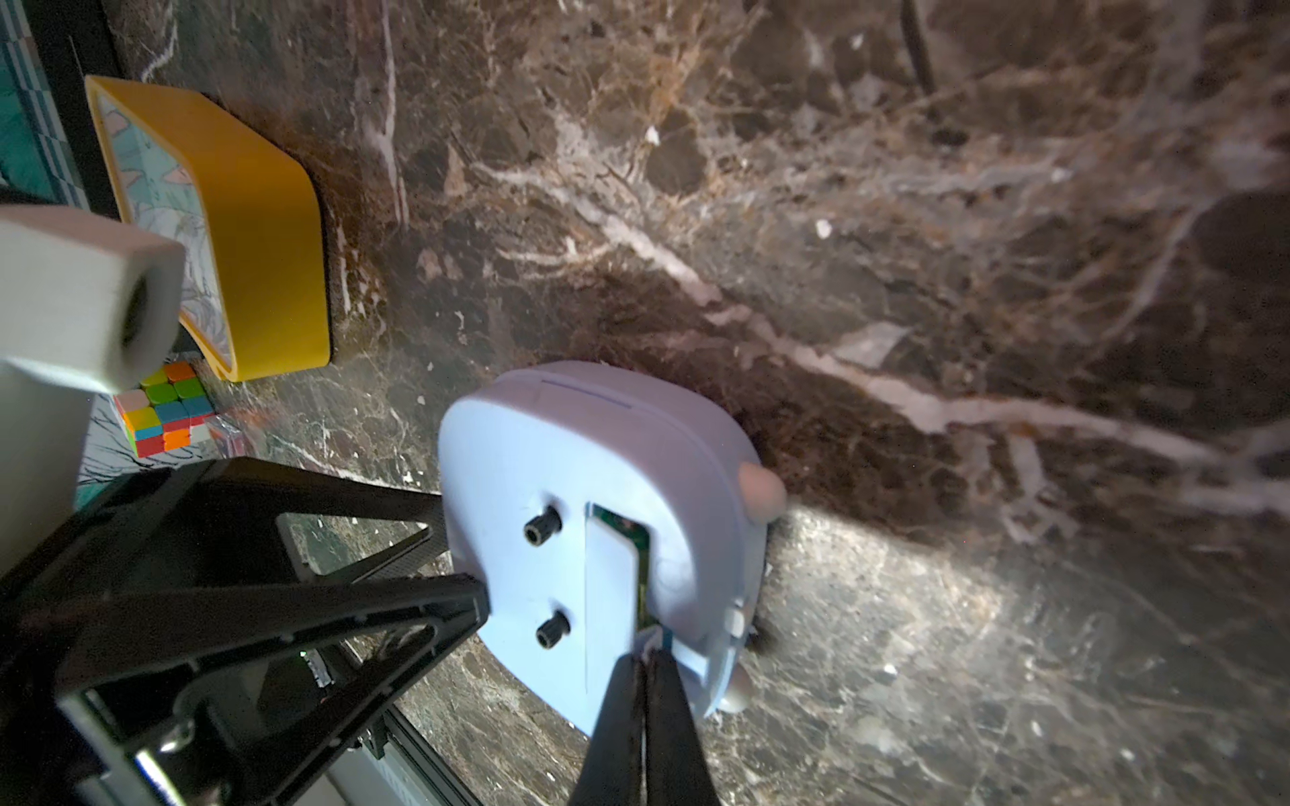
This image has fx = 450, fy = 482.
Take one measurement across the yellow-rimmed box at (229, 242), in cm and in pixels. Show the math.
Actual size ≈ 14.8 cm
Opposite edges: (184, 90), (268, 374)
Size in pixels = √((268 - 184)² + (374 - 90)²) = 296 px
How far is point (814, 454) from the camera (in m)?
0.108
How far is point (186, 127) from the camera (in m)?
0.200
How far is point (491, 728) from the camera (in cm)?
26.3
